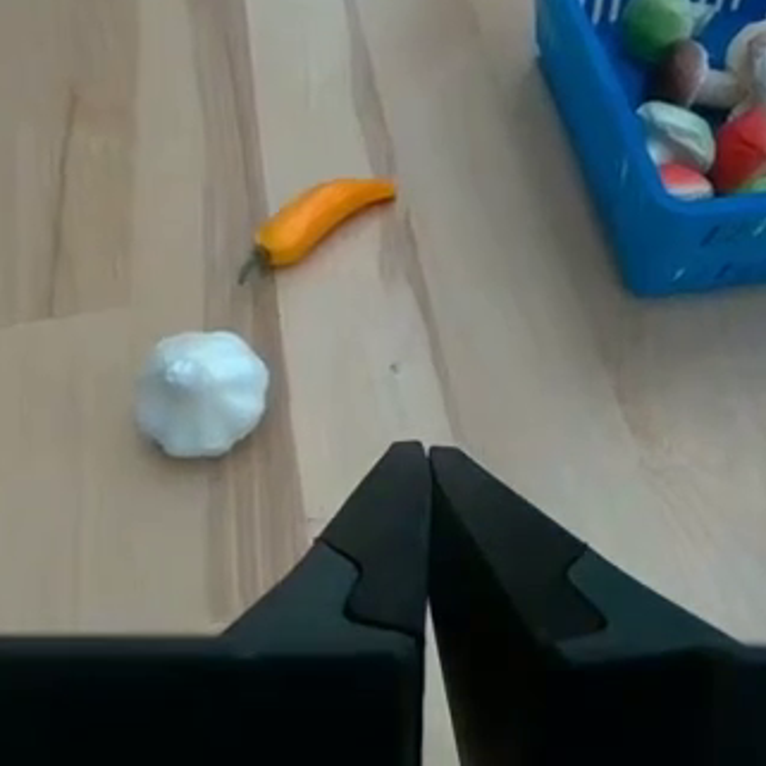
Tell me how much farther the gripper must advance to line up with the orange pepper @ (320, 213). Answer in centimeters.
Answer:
I'd say 15.4 cm.
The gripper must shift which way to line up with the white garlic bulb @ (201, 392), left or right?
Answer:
I'd say left.
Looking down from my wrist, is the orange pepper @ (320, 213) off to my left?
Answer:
Yes
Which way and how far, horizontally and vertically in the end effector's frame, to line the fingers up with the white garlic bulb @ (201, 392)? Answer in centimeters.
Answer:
Shift 5.2 cm left and 2.7 cm down.
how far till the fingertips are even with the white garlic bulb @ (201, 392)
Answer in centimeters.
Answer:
8.9 cm in the pointing direction.
